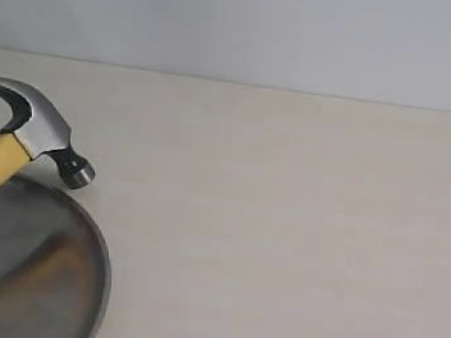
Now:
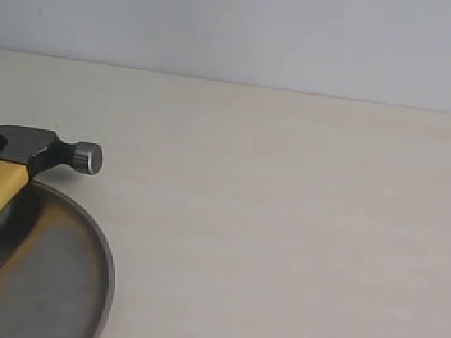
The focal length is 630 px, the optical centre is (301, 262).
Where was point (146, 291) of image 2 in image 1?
[144, 290]
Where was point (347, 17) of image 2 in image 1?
[346, 21]
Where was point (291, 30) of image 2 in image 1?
[289, 33]
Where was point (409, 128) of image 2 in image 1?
[406, 132]
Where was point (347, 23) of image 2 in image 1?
[346, 27]
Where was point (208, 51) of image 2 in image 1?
[206, 54]
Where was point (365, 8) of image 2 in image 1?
[364, 12]
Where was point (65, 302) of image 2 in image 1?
[63, 301]
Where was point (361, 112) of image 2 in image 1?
[359, 115]
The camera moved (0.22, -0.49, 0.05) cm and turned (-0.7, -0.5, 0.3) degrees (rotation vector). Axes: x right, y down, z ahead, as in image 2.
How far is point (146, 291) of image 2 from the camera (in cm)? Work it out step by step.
In image 1: (144, 290)
Lens distortion: small
Without the rotation = (144, 290) rotated by (0.7, 0.5, -0.3) degrees = (150, 283)
Shift in y = 283 - 291 = -8 px, too small to triangulate
Depth: about 43.0 cm
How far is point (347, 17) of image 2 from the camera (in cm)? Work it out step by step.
In image 1: (346, 21)
Lens distortion: small
Without the rotation = (346, 21) rotated by (0.7, 0.5, -0.3) degrees = (350, 12)
Shift in y = 12 - 17 = -5 px, too small to triangulate
Depth: about 54.8 cm
